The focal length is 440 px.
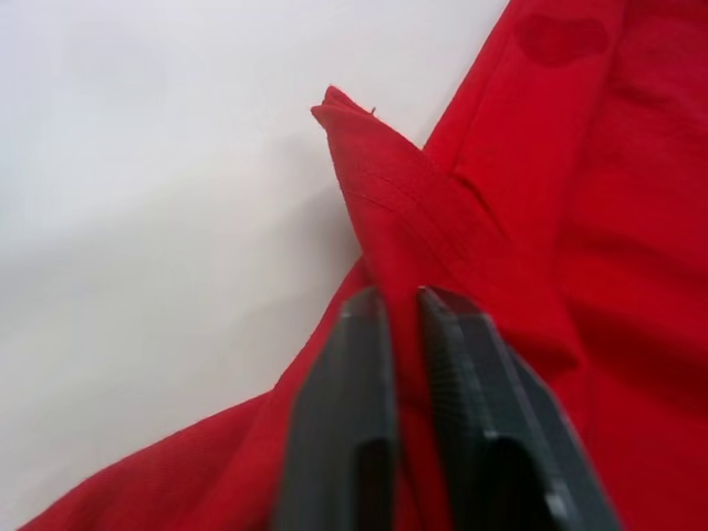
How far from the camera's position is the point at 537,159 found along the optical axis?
0.450ft

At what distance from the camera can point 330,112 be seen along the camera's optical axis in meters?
0.112

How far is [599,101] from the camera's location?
16.5cm

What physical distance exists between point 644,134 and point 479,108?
63mm

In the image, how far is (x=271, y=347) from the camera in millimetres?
118

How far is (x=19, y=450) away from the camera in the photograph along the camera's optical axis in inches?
4.07

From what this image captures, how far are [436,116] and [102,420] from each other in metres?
0.142

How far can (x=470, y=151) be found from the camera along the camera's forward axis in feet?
0.444

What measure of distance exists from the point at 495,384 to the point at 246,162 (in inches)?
4.75

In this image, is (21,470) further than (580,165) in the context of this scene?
No

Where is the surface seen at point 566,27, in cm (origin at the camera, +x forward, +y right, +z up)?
(17.8, 9.0, 9.8)

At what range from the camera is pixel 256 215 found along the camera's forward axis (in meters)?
0.142

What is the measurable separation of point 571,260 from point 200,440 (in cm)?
11.0

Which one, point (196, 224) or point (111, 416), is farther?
point (196, 224)

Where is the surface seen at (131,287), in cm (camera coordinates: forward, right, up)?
(12.9, -6.5, -0.7)

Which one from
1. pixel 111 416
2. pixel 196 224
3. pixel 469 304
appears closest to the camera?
pixel 469 304

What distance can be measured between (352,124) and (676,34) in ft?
0.562

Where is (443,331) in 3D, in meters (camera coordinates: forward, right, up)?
(0.073, 0.016, -0.011)

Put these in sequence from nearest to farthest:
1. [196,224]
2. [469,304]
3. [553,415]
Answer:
[553,415] < [469,304] < [196,224]

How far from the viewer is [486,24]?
199mm

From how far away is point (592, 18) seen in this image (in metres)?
0.181

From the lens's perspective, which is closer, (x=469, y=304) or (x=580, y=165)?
(x=469, y=304)

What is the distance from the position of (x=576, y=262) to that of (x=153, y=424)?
0.402 feet
